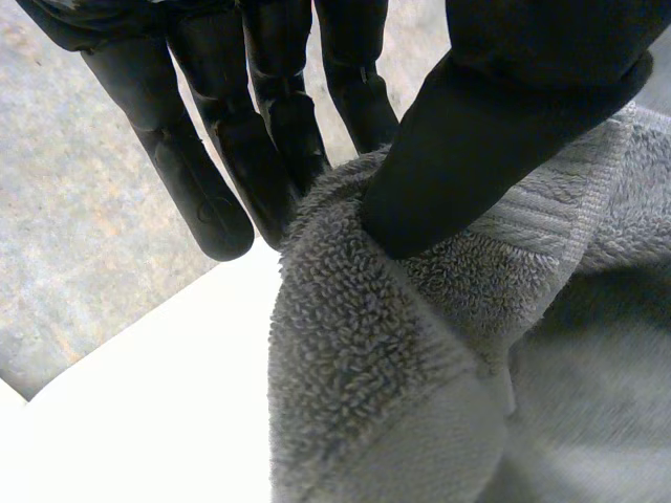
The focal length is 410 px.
### Give me the depth of the spot at <56, 318>.
That's 63.1 centimeters.

### Give me the range from the camera to the spot at <28, 311>.
That's 61.6 centimeters.

### Give me the depth of the spot at <23, 323>.
The camera is 61.7 centimeters from the spot at <23, 323>.

